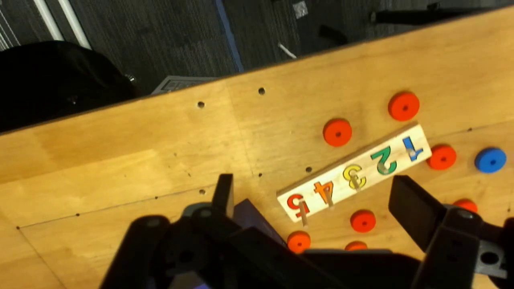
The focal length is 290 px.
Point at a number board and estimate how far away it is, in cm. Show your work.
Location: (395, 153)
Edges: (284, 208), (425, 138)
Size in the image = sqrt((425 - 284)^2 + (208 - 138)^2) = 157 px
True size ≈ 21.6 cm
Distance from the camera = focal length * true size / size in the image = 290 * 21.6 / 157 = 39.9 cm
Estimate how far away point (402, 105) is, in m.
0.38
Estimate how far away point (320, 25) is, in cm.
120.6
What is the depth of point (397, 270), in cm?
8.9
